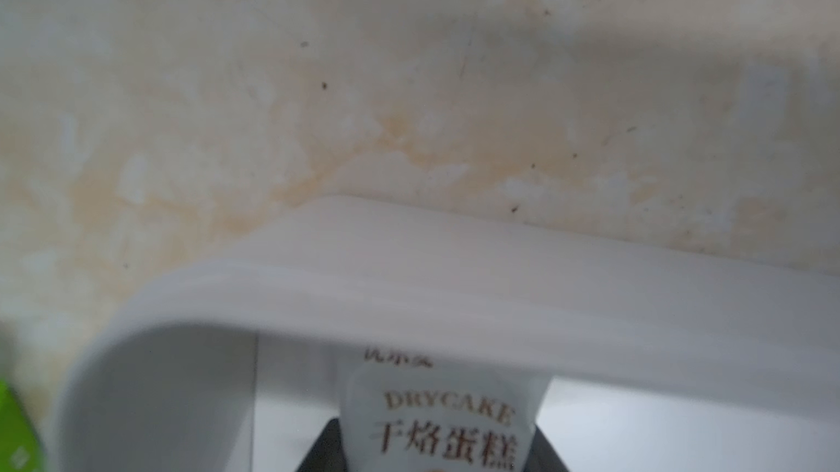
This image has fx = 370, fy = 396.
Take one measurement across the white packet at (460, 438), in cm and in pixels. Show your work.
Actual size ≈ 3.6 cm
Edges: (342, 438), (532, 438)
Size in the image = 532 - 342 = 190 px
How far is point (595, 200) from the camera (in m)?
0.085
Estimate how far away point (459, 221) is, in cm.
8.5
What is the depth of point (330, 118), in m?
0.085
